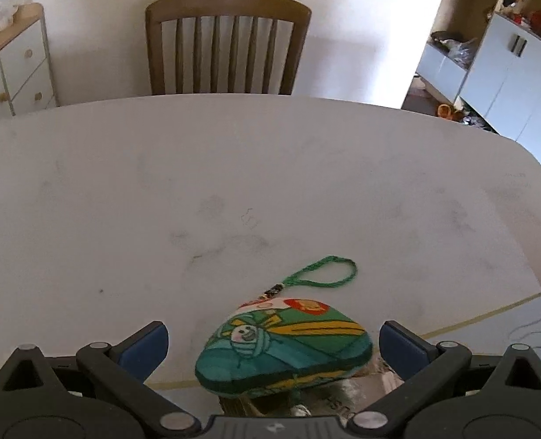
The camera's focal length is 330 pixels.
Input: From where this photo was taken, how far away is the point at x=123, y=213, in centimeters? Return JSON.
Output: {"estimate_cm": 22.9}
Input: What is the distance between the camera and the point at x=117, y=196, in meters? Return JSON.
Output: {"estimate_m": 0.238}
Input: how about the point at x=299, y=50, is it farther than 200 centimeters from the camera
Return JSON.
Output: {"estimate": false}
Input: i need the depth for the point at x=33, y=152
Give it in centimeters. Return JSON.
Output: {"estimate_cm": 26.2}
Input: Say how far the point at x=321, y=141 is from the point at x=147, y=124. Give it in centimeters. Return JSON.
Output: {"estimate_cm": 17.5}
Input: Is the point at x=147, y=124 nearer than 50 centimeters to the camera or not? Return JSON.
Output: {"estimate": true}
